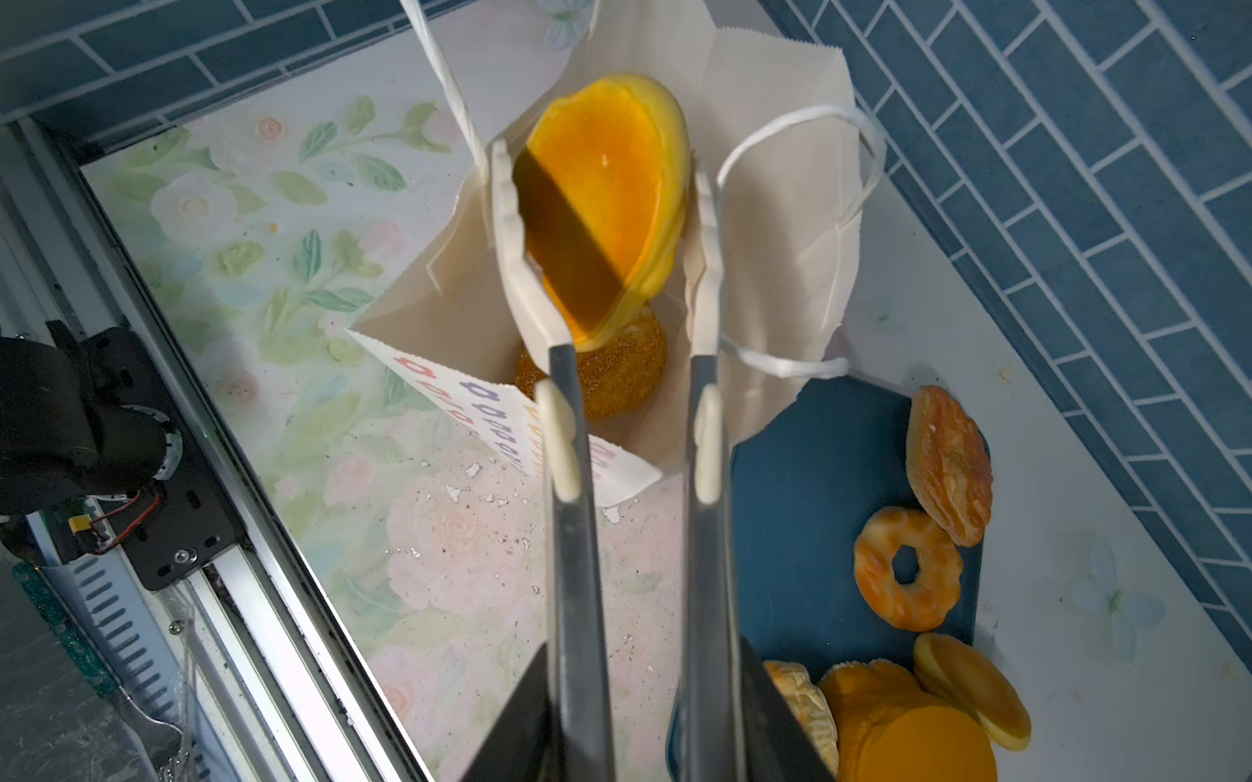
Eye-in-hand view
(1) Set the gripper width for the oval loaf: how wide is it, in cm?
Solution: 7.7 cm.
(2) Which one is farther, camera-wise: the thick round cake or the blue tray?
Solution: The blue tray.
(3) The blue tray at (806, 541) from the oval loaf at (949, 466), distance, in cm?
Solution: 14.5 cm.
